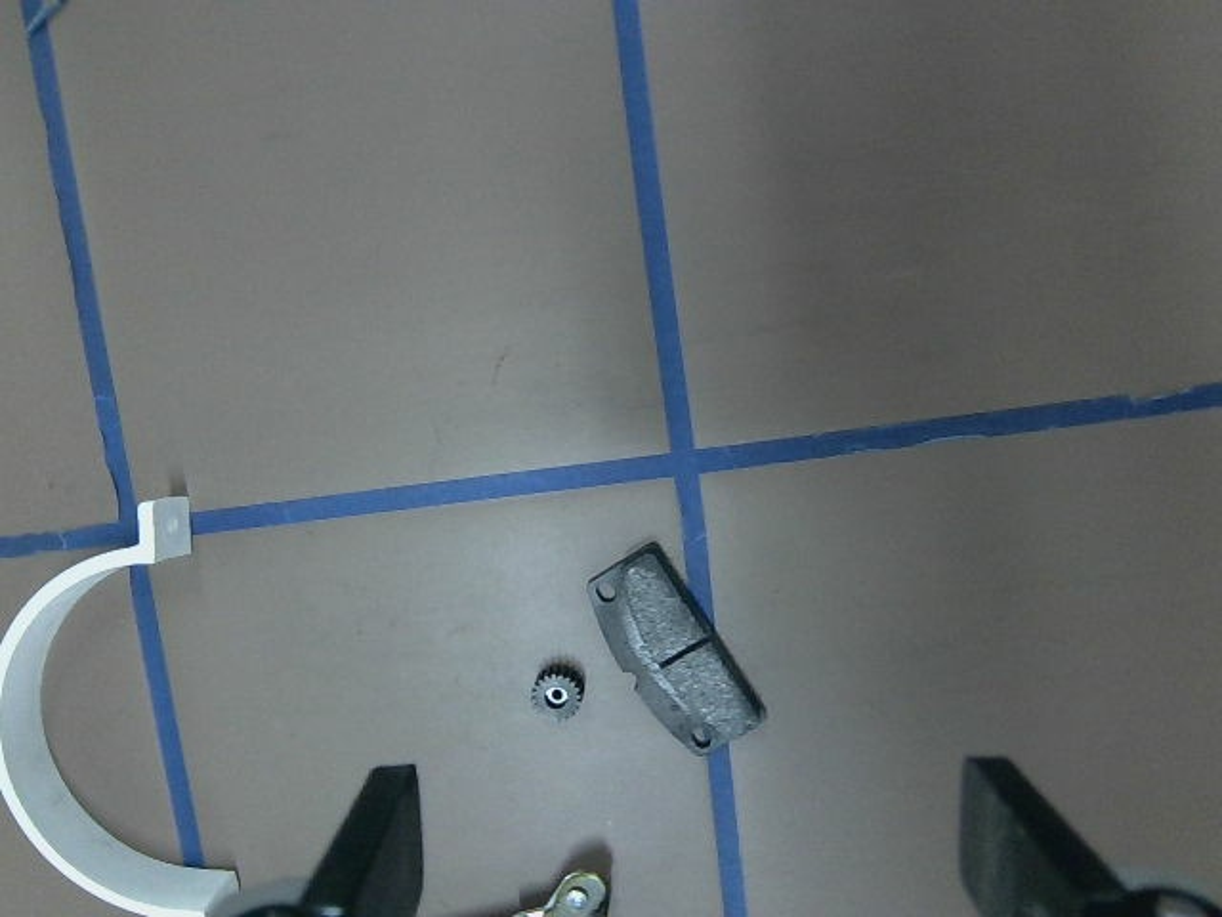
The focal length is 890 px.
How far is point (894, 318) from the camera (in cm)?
35.3
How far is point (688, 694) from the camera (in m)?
0.368
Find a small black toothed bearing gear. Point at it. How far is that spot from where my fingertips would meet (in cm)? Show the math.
Where the fingertips would meet: pixel (684, 779), depth ~ 16.0 cm
Small black toothed bearing gear: pixel (558, 692), depth ~ 37.9 cm
Forward = object depth - fingertip depth = 37.9 - 16.0 = 21.9 cm
Right of the fingertips ~ -3.7 cm
Down from the fingertips ~ 4.1 cm
Total distance = sqrt(forward**2 + right**2 + down**2) = sqrt(21.9**2 + (-3.7)**2 + 4.1**2) = 22.6 cm
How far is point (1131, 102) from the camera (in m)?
0.337
